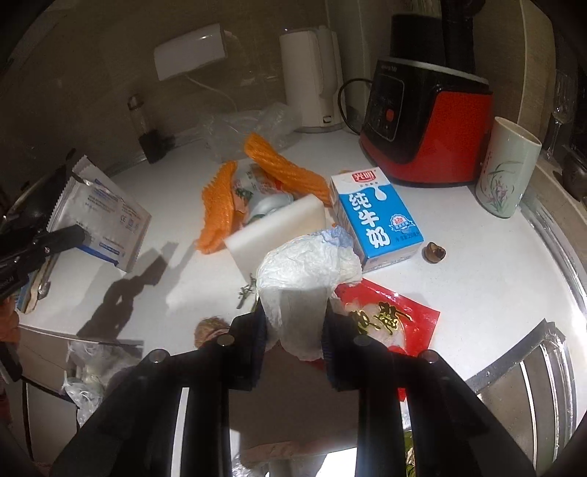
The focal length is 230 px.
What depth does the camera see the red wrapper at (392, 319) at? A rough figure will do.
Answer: Looks like 18 cm.
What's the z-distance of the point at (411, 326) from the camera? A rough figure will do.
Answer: The point at (411, 326) sits about 18 cm away.
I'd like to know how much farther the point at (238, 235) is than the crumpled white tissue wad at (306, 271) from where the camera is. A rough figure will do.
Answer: Looks like 8 cm.
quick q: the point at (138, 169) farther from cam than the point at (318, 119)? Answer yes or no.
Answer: yes
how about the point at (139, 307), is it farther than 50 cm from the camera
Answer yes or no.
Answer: no
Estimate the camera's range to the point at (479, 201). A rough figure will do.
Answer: 27 cm.
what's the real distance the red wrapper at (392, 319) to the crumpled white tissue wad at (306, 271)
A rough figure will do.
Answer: It comes to 12 cm.
